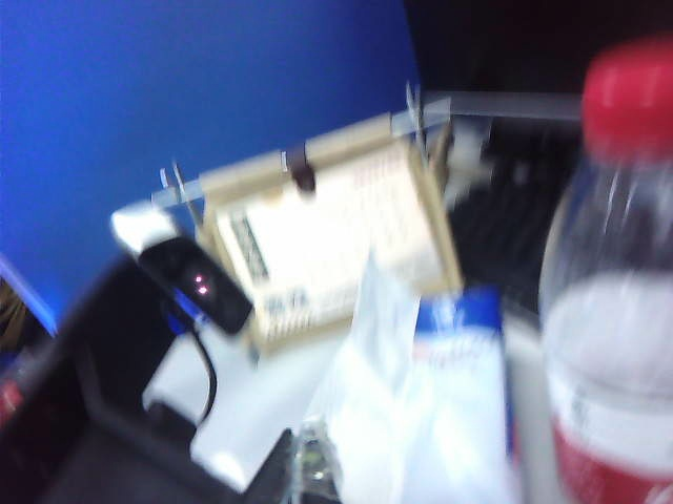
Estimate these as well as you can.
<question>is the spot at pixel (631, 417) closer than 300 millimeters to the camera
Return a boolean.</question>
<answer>True</answer>
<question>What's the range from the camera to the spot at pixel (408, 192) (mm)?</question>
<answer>378 millimeters, roughly.</answer>
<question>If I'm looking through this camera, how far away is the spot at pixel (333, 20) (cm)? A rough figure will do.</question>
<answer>Around 57 centimeters.</answer>
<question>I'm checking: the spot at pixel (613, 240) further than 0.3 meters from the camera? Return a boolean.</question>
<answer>False</answer>
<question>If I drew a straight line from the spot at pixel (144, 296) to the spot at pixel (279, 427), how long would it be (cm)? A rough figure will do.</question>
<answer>I'd say 18 centimeters.</answer>
